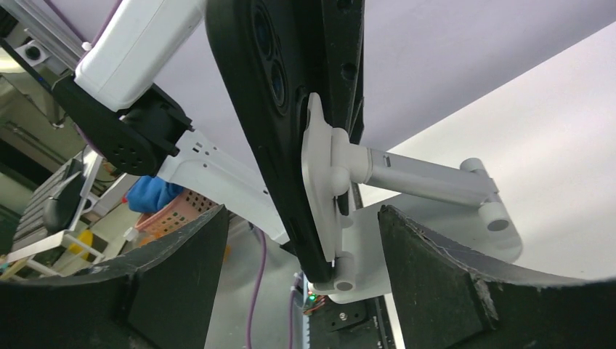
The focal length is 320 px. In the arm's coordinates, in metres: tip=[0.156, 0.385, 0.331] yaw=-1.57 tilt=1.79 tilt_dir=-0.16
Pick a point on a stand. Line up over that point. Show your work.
Stand: pixel (414, 177)
Going straight down, the gripper lands at: (338, 248)
Error right in the picture ≈ 0.050 m
Error up in the picture ≈ 0.010 m
Picture right, in the arm's axes = (cos(yaw), sin(yaw)) = (cos(-1.57), sin(-1.57)) = (0.001, -1.000)
Picture up, in the arm's axes = (-sin(yaw), cos(yaw)) = (1.000, 0.001)
Move = error right * picture right + error up * picture up = 0.050 * (0.001, -1.000) + 0.010 * (1.000, 0.001) = (0.010, -0.050) m
Goal = tip + move = (0.156, 0.385) + (0.010, -0.050) = (0.166, 0.335) m
Distance to move = sqrt(0.010^2 + (-0.050)^2) = 0.051 m
Lined up already (within 0.02 m)? 0.051 >= 0.02, so no
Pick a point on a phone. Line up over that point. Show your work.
Phone: pixel (269, 94)
Going straight down, the gripper lands at: (338, 248)
Error right in the picture ≈ 0.024 m, after correcting for the viewing angle (in raw pixels, the point is left of the landing spot)
Error up in the picture ≈ -0.007 m, after correcting for the viewing angle (in raw pixels, the point is above the landing spot)
Picture right, in the arm's axes = (cos(yaw), sin(yaw)) = (cos(-1.57), sin(-1.57)) = (0.001, -1.000)
Picture up, in the arm's axes = (-sin(yaw), cos(yaw)) = (1.000, 0.001)
Move = error right * picture right + error up * picture up = 0.024 * (0.001, -1.000) + (-0.007) * (1.000, 0.001) = (-0.007, -0.024) m
Goal = tip + move = (0.156, 0.385) + (-0.007, -0.024) = (0.149, 0.361) m
Distance to move = sqrt((-0.007)^2 + (-0.024)^2) = 0.025 m
Lined up already (within 0.02 m)? 0.025 >= 0.02, so no
